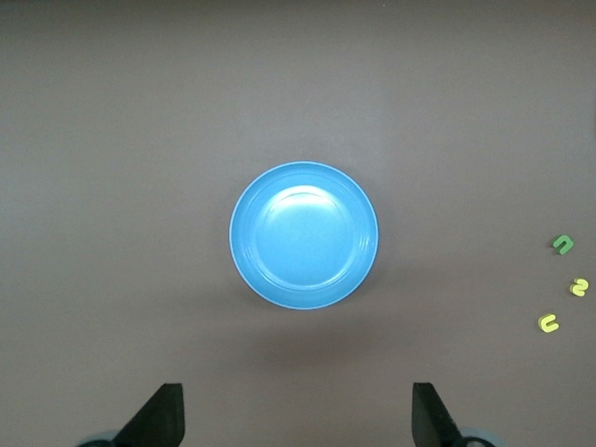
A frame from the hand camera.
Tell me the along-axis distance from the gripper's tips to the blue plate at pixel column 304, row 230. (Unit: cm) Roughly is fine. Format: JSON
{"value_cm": 37}

